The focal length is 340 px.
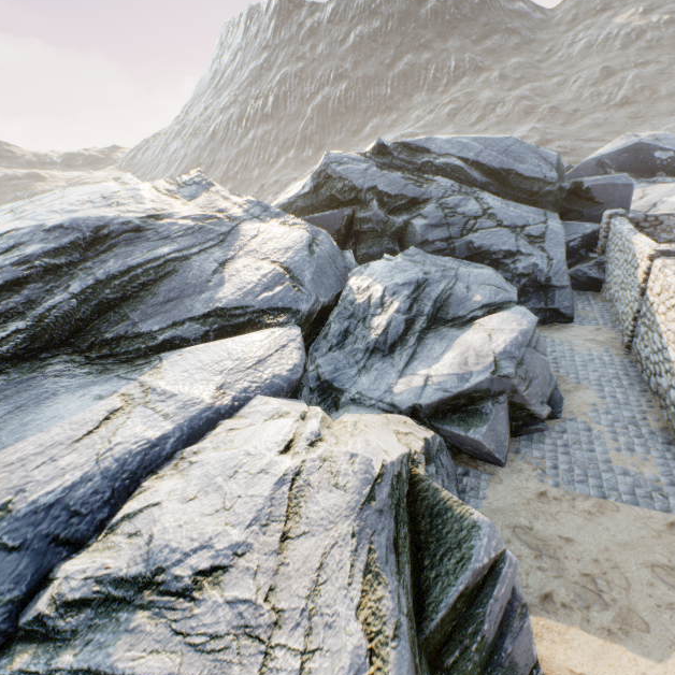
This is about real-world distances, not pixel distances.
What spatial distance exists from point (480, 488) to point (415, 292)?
18.1 feet

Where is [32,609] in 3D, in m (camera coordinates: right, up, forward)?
(-3.55, -3.17, 4.04)

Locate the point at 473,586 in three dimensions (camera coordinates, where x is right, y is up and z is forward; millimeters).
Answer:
(1416, -2587, 3577)

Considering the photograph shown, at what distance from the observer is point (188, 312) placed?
879 cm

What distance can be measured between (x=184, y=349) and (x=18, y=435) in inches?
123

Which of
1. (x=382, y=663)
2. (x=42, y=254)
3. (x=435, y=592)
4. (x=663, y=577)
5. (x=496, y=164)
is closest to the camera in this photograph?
(x=382, y=663)

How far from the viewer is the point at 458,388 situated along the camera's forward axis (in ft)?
25.0

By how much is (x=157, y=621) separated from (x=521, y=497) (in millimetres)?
6606

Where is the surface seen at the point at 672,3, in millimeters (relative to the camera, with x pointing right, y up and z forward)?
(61268, 61057, 62282)

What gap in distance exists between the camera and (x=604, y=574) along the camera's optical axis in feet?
18.3

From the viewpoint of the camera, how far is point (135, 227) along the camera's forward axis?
10531 mm

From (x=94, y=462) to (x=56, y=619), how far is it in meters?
1.96

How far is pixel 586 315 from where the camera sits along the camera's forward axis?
13.3m

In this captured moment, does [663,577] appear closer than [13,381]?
Yes

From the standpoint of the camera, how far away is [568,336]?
12.1 meters

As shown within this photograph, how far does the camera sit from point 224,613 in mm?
3174

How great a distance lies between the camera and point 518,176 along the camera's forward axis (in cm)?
1618

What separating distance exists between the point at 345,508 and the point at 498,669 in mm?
2539

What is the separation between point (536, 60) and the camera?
2581 inches

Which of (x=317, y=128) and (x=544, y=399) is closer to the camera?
(x=544, y=399)

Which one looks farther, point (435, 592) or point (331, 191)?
point (331, 191)

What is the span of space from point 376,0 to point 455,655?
4307 inches

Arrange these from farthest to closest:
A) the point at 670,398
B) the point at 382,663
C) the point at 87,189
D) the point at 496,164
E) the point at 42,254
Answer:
1. the point at 496,164
2. the point at 87,189
3. the point at 42,254
4. the point at 670,398
5. the point at 382,663
